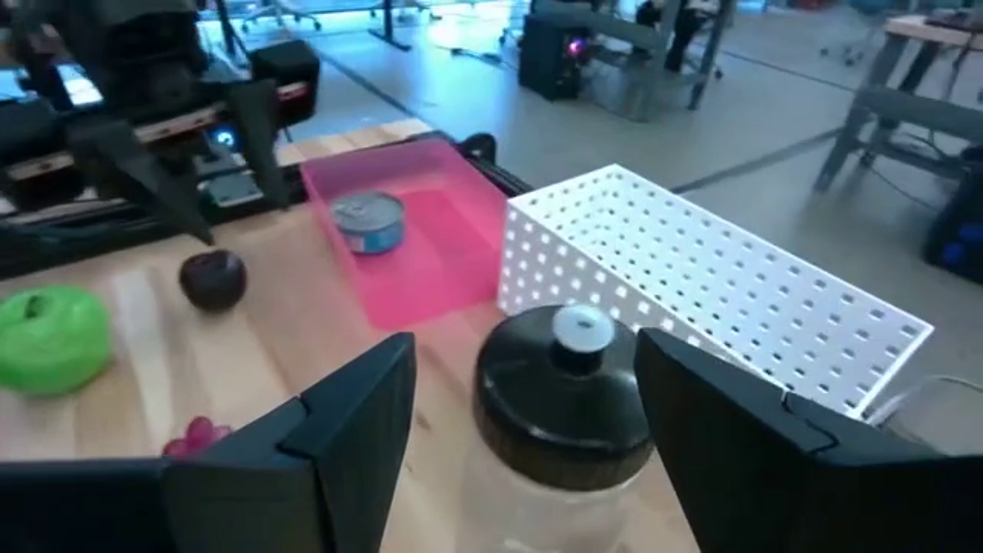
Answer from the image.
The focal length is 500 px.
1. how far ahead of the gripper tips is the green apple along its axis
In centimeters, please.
About 22 cm along the axis.
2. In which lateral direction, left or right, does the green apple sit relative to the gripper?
left
